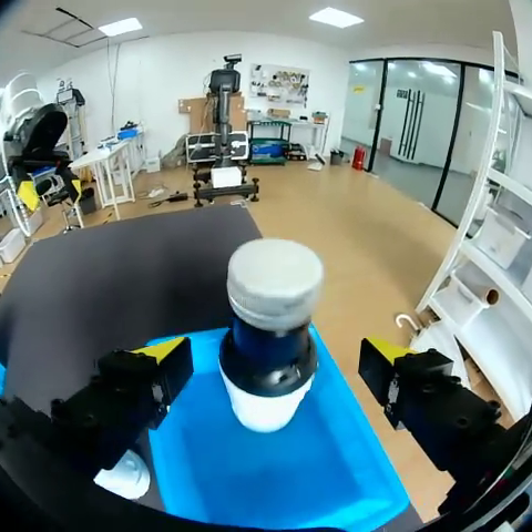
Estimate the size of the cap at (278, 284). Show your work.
True span ≈ 3.8 cm
Endpoints: (227, 284), (321, 284)
Span in the image = 321 − 227 = 94 px
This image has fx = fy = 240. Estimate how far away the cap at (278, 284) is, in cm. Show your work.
Distance from the camera = focal length × true span / span in the image = 240 × 3.8 / 94 = 9.7 cm
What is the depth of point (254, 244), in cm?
10.3
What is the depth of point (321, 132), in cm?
399.4
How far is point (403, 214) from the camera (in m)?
2.570
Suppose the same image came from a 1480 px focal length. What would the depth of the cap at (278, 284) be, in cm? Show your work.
Distance from the camera = focal length × true span / span in the image = 1480 × 3.8 / 94 = 59.8 cm
